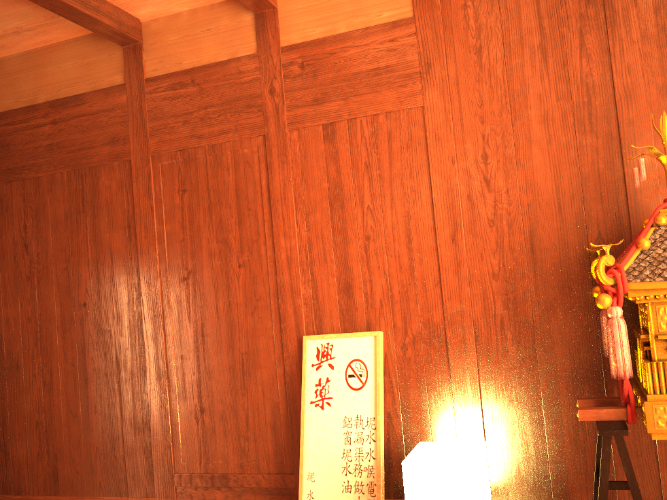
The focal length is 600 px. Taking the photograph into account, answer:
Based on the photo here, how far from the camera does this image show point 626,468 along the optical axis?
6.40ft

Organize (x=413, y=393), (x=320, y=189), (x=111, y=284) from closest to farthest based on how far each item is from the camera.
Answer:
(x=413, y=393), (x=320, y=189), (x=111, y=284)

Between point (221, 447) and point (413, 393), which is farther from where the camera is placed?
point (221, 447)

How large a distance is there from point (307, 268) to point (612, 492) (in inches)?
64.8

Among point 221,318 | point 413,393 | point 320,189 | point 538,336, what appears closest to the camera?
point 538,336

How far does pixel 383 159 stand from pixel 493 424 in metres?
1.28

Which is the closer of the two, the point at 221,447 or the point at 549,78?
the point at 549,78

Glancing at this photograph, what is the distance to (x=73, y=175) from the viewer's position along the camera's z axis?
3466mm

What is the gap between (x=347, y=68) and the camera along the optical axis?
9.39 feet

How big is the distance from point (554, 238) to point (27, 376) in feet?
9.75

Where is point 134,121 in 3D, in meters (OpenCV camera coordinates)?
(-1.06, -0.69, 3.31)

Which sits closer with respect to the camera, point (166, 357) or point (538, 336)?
point (538, 336)

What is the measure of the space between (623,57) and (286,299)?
184 cm

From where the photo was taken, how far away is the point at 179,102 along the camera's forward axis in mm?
3209

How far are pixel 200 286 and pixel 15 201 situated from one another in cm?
132

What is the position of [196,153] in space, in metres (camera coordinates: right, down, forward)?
(-0.70, -0.50, 3.17)

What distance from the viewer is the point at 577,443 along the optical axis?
2.44m

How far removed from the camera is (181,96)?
3.21 m

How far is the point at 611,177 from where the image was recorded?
2416 mm

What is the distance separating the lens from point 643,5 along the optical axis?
239 centimetres

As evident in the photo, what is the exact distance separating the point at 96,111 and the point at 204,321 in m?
1.33

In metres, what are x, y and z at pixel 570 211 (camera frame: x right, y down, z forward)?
(1.00, -0.16, 2.47)

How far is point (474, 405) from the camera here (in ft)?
8.50
